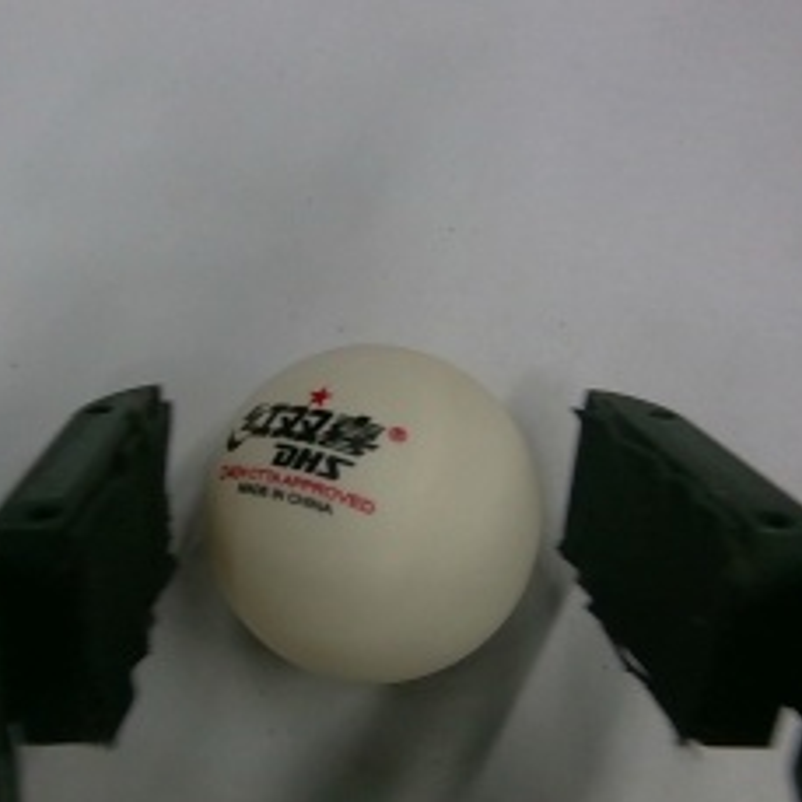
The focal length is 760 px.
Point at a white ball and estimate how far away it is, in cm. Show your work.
Location: (376, 509)
Edges: (208, 514), (541, 514)
Span in the image = 541 - 208 = 333 px
Real span ~ 3.4 cm
Depth = focal length * real span / span in the image = 760 * 3.4 / 333 = 7.8 cm
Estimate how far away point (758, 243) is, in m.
0.127
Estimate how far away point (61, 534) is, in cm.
6.6
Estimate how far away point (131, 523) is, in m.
0.081
